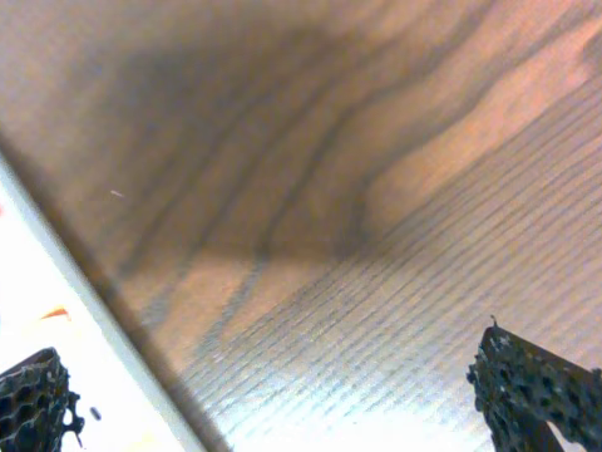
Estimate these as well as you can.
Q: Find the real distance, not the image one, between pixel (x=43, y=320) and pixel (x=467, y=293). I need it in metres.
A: 0.153
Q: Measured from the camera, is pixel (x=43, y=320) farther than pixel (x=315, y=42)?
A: No
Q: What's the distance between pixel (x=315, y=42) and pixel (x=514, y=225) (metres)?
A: 0.103
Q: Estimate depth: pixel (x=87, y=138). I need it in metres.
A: 0.158
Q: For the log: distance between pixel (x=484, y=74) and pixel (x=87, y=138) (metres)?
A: 0.159
